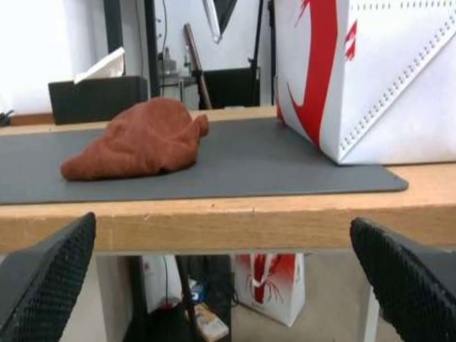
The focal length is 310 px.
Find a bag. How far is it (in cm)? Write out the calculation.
Pixel: (270, 280)
Opposite edges: (235, 289), (304, 289)
Size in pixels = 304 − 235 = 69 px
True size ≈ 31.4 cm
Distance from the camera = focal length × true size ÷ size in pixels = 310 × 31.4 ÷ 69 = 141.1 cm
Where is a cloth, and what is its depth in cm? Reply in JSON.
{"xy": [151, 138], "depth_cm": 29.9}
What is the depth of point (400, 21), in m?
0.245
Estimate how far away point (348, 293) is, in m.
1.492
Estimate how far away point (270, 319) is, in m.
1.405
